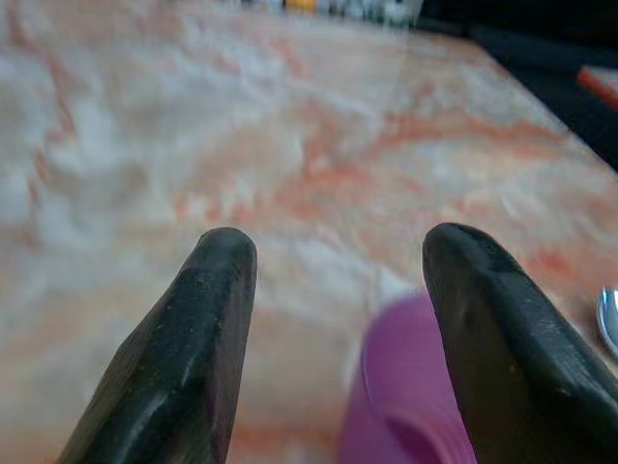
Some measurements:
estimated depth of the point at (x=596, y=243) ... 356 mm
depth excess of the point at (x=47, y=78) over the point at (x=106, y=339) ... 197 mm
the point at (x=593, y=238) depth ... 362 mm
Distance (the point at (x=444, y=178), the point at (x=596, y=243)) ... 140 mm
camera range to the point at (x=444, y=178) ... 395 mm
